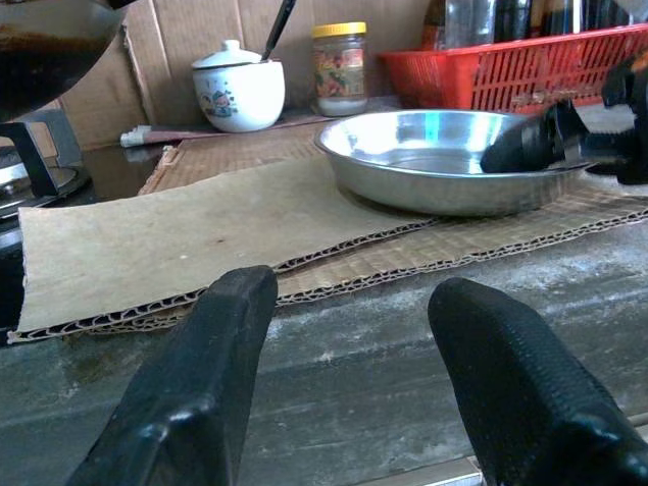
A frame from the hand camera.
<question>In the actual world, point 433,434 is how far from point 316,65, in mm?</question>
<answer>Somewhere around 522 mm.</answer>
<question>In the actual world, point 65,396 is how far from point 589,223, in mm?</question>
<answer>Somewhere around 230 mm.</answer>
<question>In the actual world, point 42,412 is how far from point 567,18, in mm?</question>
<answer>Somewhere around 611 mm.</answer>
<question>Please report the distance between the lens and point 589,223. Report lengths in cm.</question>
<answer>Roughly 19.3 cm.</answer>
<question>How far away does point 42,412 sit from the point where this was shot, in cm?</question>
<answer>14.1 cm, roughly.</answer>
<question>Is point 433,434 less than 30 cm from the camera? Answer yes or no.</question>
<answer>Yes.</answer>
